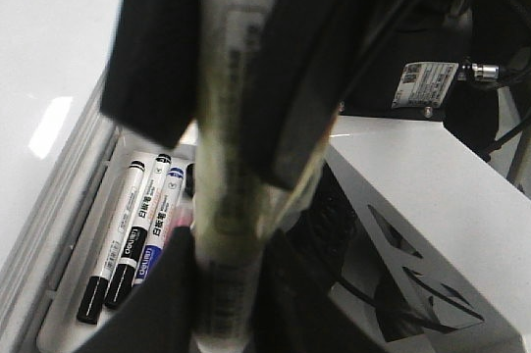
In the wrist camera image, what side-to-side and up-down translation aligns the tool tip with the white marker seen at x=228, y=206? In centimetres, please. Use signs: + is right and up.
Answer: [0, 3]
